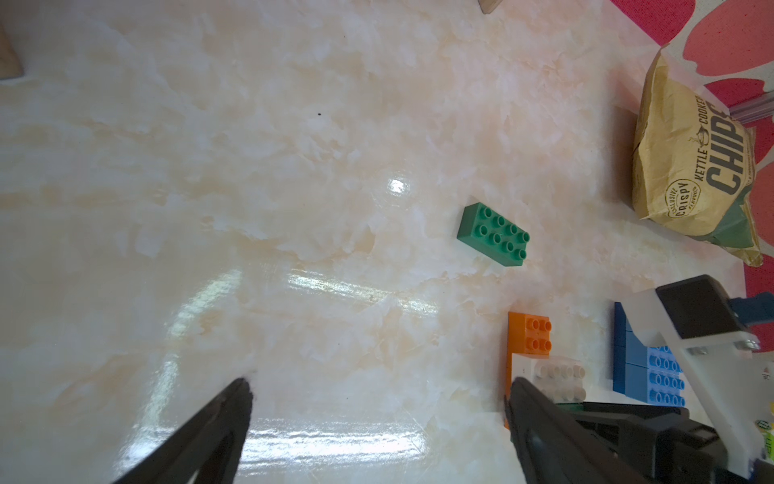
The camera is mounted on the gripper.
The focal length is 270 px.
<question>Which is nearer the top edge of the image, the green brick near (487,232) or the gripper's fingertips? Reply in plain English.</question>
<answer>The green brick near (487,232) is nearer the top of the image than the gripper's fingertips.</answer>
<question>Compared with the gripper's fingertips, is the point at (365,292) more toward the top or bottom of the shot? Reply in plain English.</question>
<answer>The point at (365,292) is nearer the top of the shot than the gripper's fingertips.</answer>
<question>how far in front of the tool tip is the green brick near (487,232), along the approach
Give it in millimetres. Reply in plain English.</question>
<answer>The forward offset of the green brick near (487,232) from the gripper's fingertips along the gripper's pointing direction is 150 millimetres.</answer>
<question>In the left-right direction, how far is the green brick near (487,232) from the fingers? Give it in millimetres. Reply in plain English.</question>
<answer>Compared with the fingertips, the green brick near (487,232) sits off to the side by 92 millimetres to the right.</answer>
